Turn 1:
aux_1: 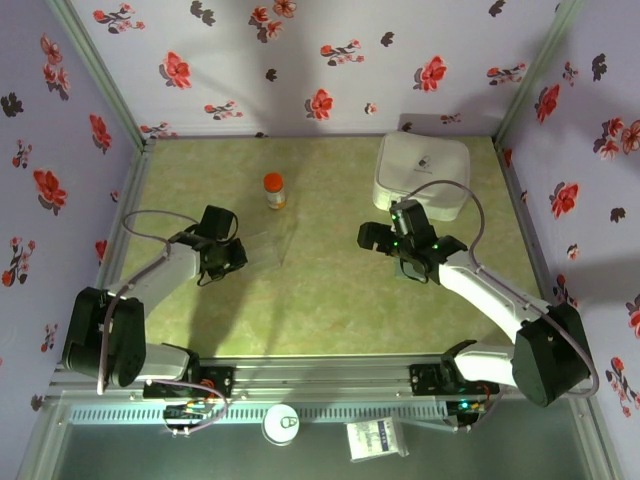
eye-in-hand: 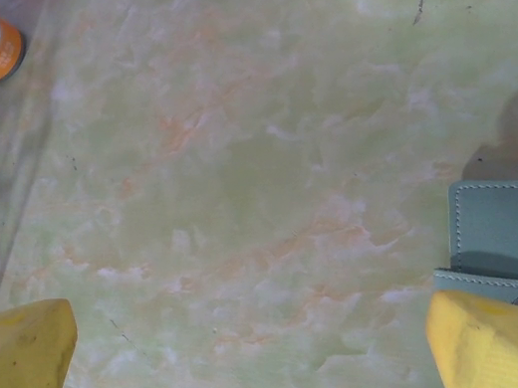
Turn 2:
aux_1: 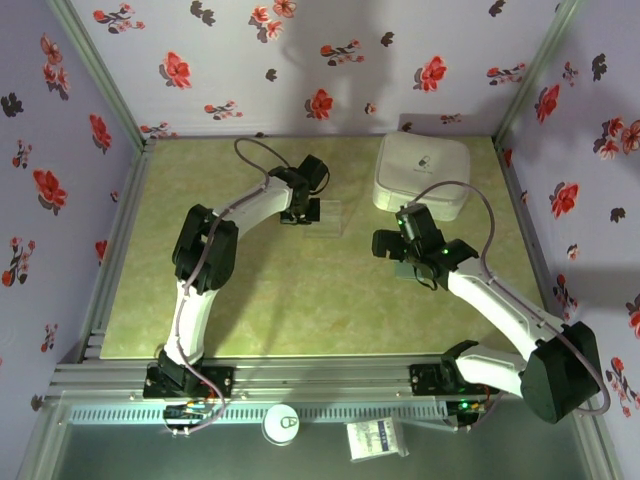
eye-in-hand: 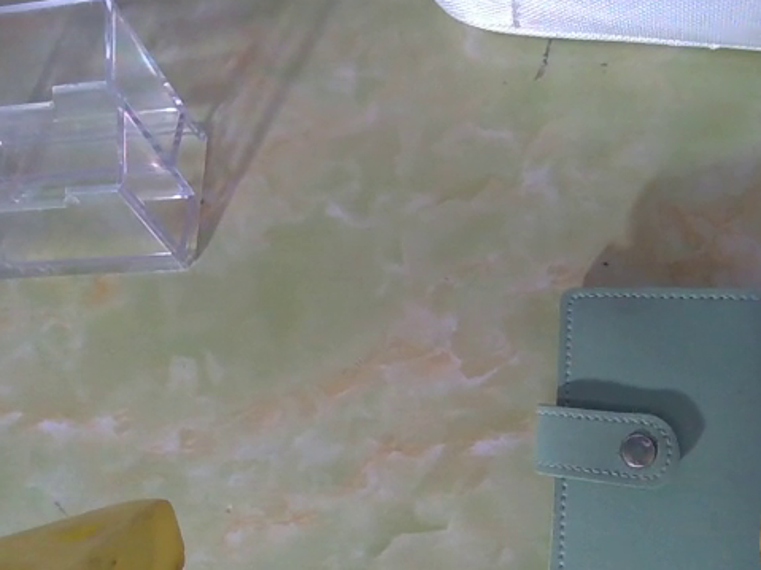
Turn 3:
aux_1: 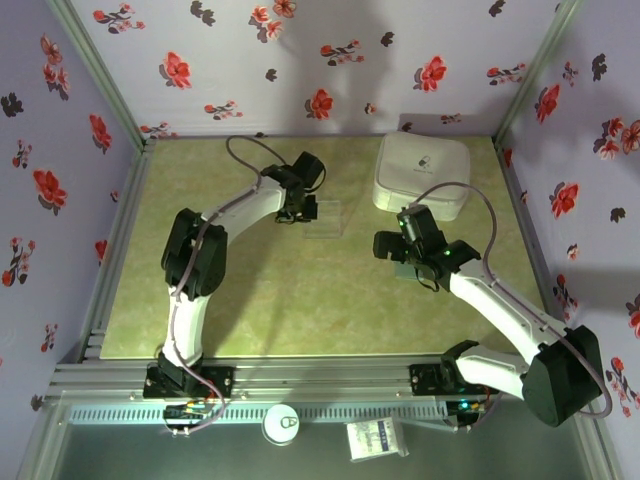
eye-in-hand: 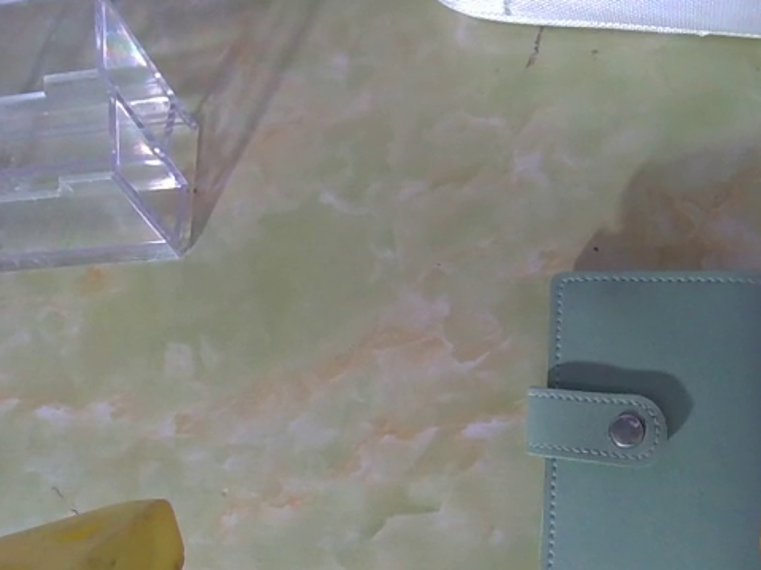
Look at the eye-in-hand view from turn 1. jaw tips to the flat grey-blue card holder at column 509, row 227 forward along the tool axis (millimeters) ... 65
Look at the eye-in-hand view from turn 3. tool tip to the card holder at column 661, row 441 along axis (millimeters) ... 80
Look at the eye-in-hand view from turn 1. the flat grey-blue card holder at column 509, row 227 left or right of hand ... right
